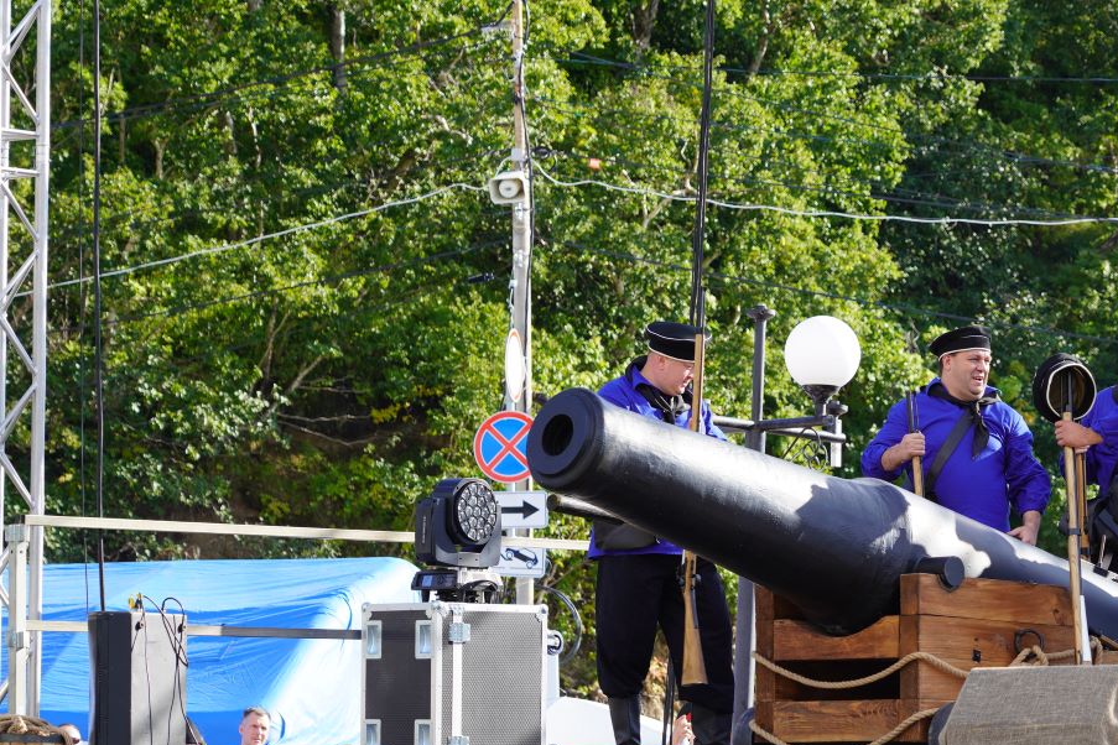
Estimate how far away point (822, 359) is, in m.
14.91
